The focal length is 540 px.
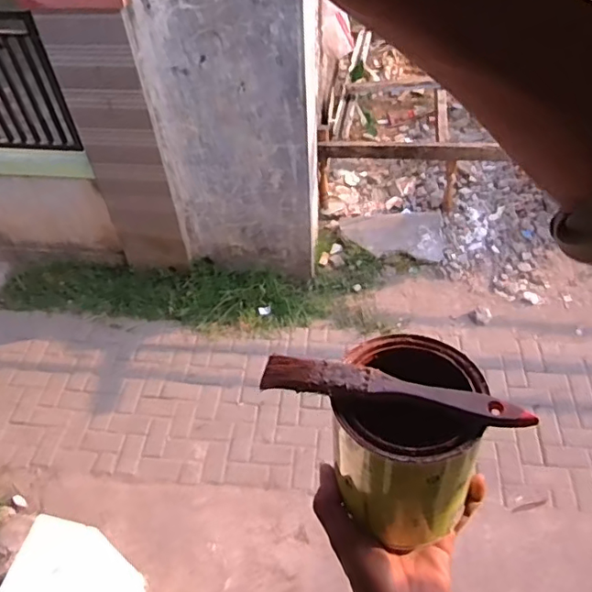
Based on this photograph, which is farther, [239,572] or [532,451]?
[532,451]

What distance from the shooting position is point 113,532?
7.740 feet

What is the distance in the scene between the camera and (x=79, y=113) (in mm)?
2628

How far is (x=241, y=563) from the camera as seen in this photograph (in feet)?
7.200

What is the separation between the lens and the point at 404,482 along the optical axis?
39.7cm

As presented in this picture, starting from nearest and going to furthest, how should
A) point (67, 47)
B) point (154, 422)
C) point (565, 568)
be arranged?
1. point (565, 568)
2. point (67, 47)
3. point (154, 422)

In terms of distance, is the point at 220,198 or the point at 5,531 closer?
the point at 5,531

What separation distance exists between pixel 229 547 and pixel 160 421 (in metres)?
0.723

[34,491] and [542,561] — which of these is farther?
[34,491]

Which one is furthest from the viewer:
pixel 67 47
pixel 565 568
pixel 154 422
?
pixel 154 422

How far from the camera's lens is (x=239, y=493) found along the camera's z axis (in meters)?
2.460

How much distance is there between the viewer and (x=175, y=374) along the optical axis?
288.0 centimetres

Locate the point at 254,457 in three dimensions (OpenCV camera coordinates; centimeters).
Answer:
(-19.6, 76.2, 255.9)

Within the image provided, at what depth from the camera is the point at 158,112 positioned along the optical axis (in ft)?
8.511

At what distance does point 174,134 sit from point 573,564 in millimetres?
2573

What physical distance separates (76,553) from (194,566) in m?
0.621

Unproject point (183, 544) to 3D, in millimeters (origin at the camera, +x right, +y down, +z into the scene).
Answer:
(-476, 1055, 2303)

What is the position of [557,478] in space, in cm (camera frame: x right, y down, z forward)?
(119.8, 83.7, 248.6)

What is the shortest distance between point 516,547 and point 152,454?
5.426ft

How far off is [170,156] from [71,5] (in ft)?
2.508

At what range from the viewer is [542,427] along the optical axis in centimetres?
265.0

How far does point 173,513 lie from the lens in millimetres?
2409

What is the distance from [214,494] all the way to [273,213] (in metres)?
1.384
